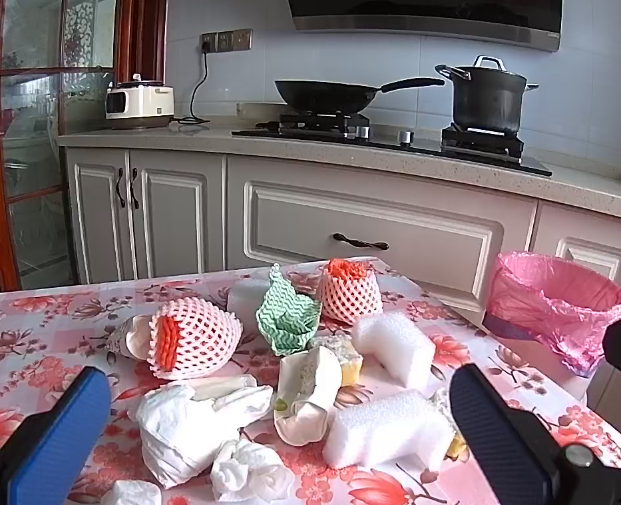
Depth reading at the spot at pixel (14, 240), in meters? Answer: around 1.4 meters
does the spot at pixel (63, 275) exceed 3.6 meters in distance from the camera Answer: no
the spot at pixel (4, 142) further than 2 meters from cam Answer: no
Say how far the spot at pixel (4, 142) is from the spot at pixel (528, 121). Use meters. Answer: around 1.9 meters
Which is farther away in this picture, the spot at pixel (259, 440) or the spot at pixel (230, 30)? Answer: the spot at pixel (230, 30)
